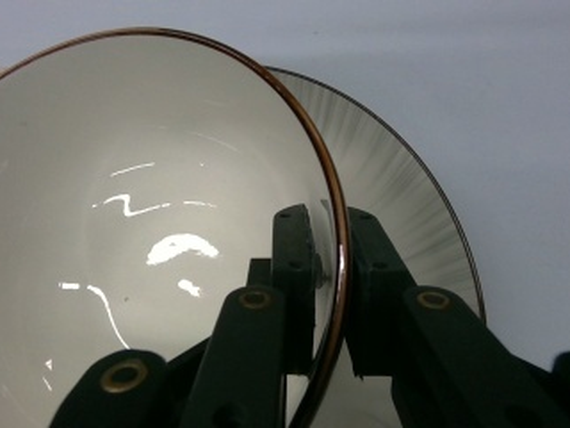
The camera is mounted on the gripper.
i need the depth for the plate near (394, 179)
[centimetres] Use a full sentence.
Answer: From the viewpoint of this photo, the plate near (394, 179) is 12.7 centimetres away.
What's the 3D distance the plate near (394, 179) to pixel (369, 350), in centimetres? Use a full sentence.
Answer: distance from the plate near (394, 179) to pixel (369, 350) is roughly 6.9 centimetres
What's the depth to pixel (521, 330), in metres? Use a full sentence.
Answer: Relative to the camera, pixel (521, 330) sits at a depth of 0.124 metres.
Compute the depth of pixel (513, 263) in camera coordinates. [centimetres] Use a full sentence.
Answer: Relative to the camera, pixel (513, 263) sits at a depth of 12.9 centimetres.
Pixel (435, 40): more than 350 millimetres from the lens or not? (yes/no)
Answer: no
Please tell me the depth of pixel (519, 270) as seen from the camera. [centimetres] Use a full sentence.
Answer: Measured from the camera, pixel (519, 270) is 12.9 centimetres away.
